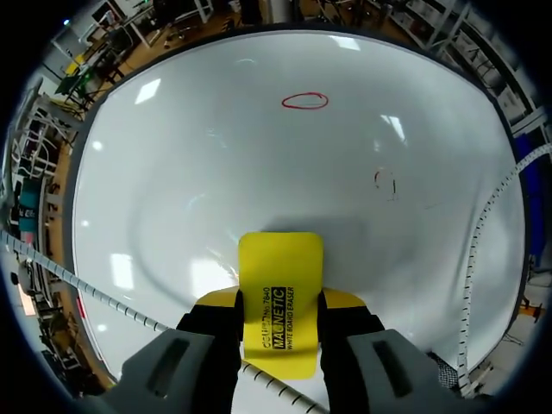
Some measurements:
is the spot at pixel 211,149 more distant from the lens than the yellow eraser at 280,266 yes
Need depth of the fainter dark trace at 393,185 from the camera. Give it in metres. 0.126 m
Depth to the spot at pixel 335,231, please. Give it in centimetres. 12.5 cm
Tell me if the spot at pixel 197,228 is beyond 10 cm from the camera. yes
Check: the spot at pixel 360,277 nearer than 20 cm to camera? yes
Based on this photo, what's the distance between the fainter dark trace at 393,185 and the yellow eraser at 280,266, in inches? 4.3 in
